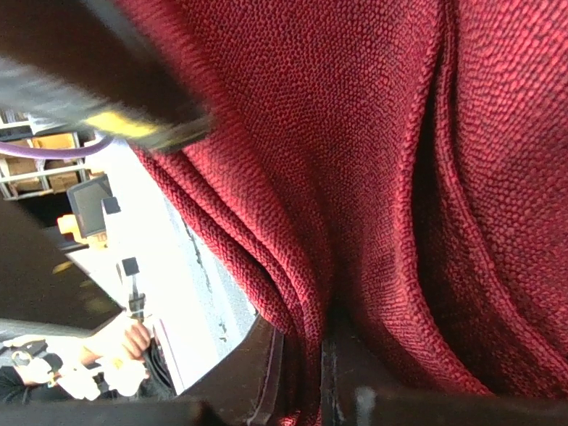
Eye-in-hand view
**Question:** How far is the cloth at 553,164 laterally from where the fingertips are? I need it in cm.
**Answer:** 4.0 right

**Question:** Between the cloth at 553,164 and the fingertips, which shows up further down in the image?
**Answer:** the fingertips

